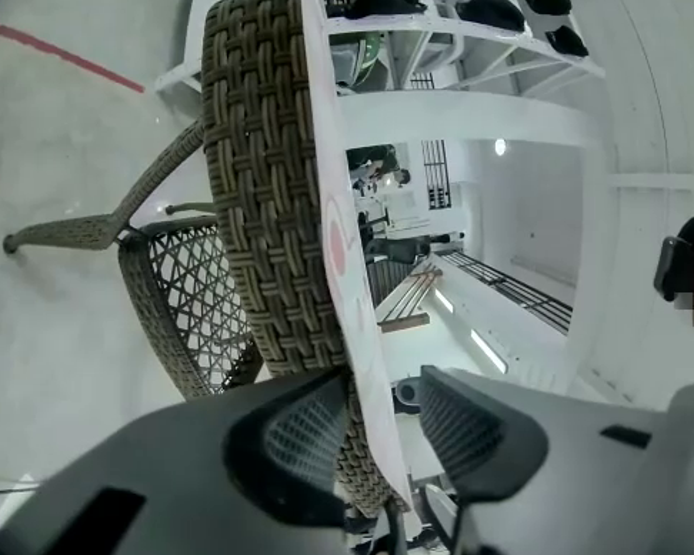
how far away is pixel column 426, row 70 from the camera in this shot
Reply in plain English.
It's roughly 0.77 meters from the lens.

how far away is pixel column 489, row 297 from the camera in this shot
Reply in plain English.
It's roughly 3.33 meters from the lens.

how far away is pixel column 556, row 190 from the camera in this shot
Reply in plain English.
It's roughly 3.23 meters from the lens.

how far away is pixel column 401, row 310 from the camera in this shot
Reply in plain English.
It's roughly 3.75 meters from the lens.

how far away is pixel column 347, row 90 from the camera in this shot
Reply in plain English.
It's roughly 0.87 meters from the lens.

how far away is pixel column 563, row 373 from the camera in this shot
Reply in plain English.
It's roughly 1.61 meters from the lens.

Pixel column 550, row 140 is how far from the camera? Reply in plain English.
0.94 meters.

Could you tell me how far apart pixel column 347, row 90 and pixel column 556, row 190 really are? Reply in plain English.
Roughly 5.30 meters in a straight line.

